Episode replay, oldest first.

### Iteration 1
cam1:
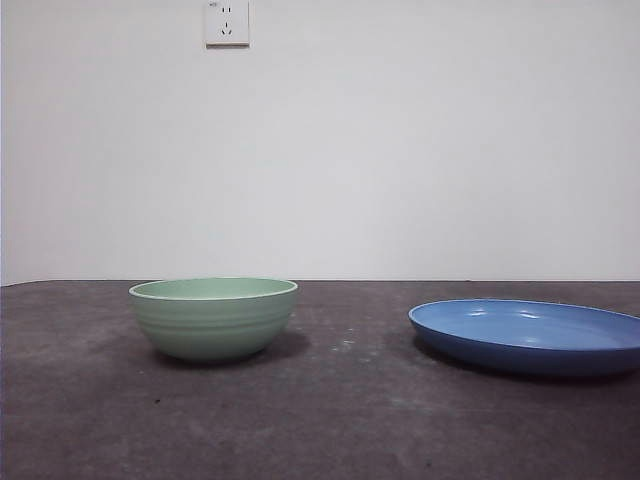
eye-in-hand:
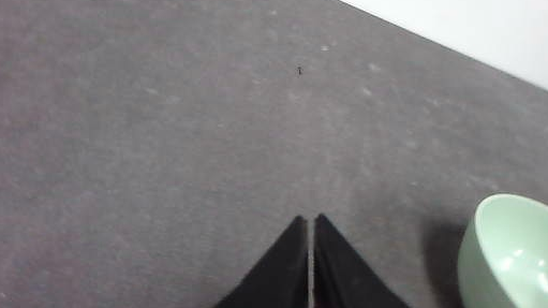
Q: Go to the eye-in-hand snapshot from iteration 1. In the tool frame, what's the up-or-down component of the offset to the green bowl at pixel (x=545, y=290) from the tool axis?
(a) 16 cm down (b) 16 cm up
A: (a) 16 cm down

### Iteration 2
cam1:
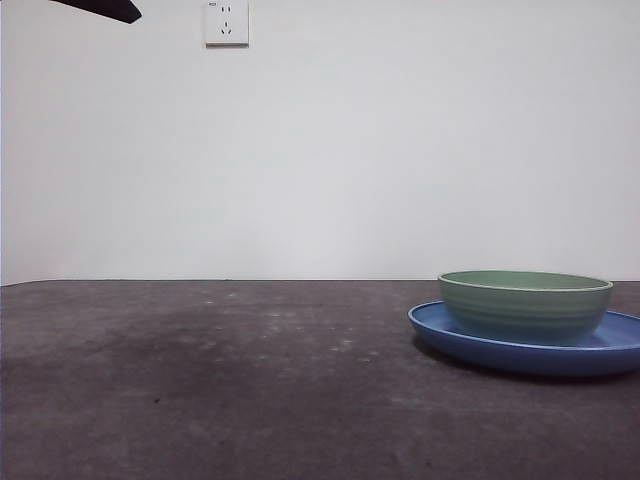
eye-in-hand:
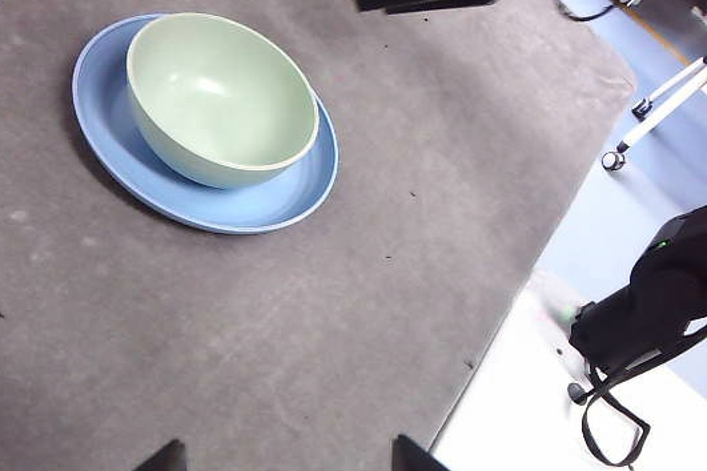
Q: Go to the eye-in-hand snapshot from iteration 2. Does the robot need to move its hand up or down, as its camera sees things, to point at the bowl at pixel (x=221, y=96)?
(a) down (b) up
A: (b) up
